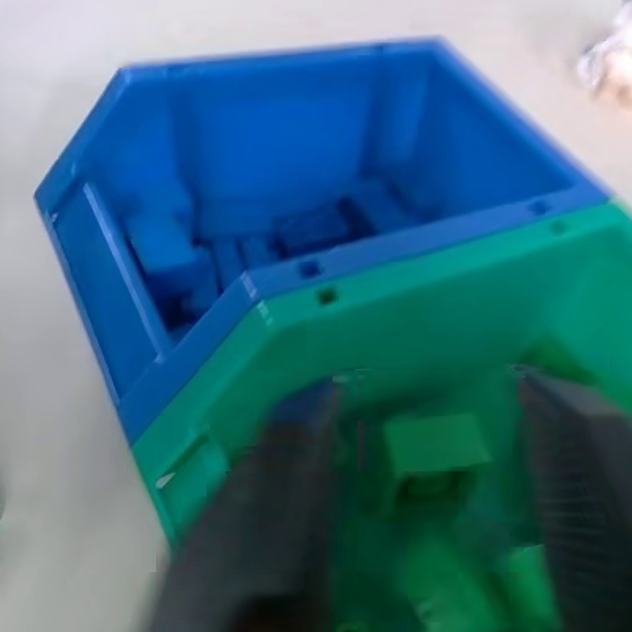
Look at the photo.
[request] Compared to 5.8 cm, is the green block at [437, 454] wider? Yes or no?
[reply] No
